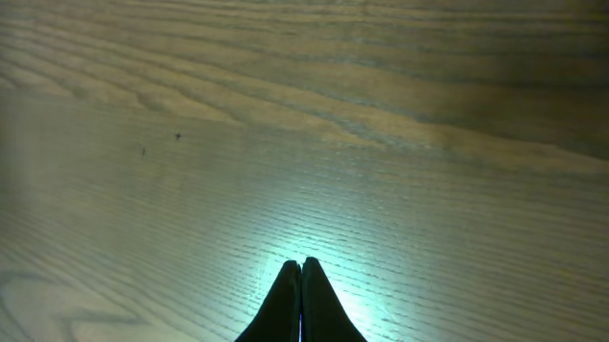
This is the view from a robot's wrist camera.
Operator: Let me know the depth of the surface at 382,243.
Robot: 201mm.
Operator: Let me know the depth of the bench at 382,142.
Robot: 199mm.
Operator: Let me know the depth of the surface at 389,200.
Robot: 199mm.
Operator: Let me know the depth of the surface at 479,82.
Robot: 181mm.
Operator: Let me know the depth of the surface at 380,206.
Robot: 201mm.
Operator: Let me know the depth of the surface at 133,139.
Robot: 265mm.
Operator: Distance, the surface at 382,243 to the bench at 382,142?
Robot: 65mm.
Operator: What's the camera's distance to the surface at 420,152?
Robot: 192mm.
